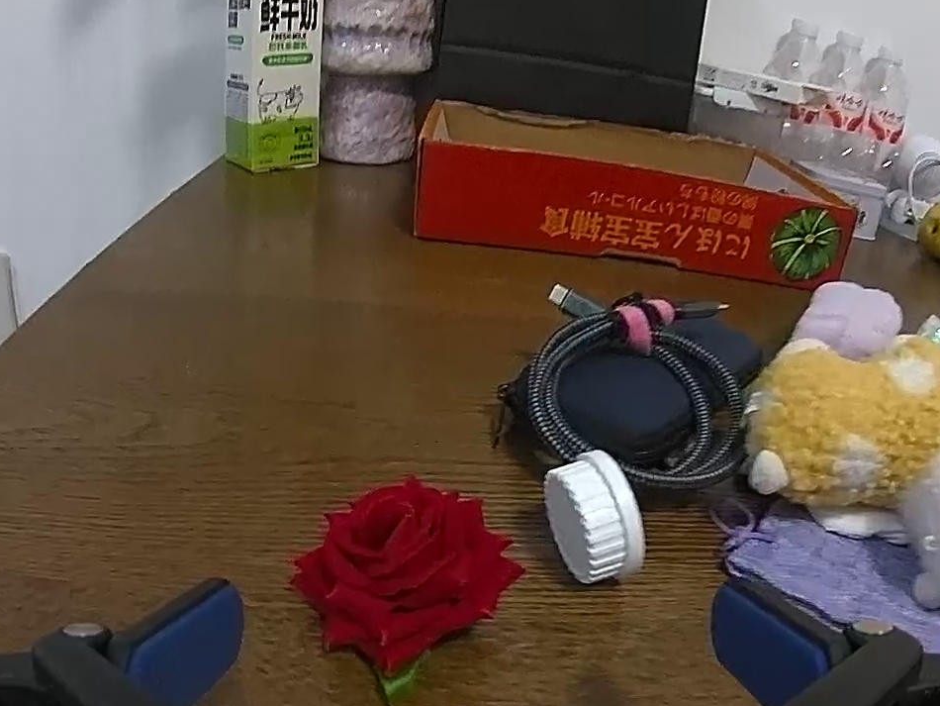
Does the dark case at (636, 382) have to move farther from or closer to the camera to get to the black paper bag at (577, 6)?
Farther

The white cap at (597, 503) is fixed in place; which horizontal direction should the milk carton at (275, 55) be shifted to reach it?
Right

Is the black paper bag at (577, 6) to the left or right of the milk carton at (275, 55) in the image?
Right

if the fingers only open to 3 centimeters, is the red fabric rose too wide for them? (Y/N)
Y

To place the dark case at (636, 382) at the red fabric rose, which direction across the image would it travel, left or right?
Left

